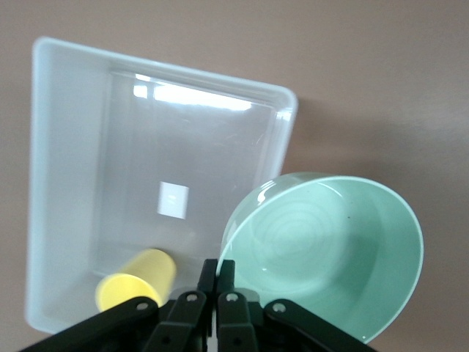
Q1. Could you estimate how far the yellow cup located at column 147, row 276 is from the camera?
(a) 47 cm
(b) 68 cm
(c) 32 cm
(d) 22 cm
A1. (c) 32 cm

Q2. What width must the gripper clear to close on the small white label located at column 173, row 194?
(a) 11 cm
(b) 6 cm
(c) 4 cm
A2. (c) 4 cm

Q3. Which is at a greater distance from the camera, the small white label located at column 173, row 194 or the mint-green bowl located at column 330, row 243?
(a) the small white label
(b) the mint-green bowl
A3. (a) the small white label

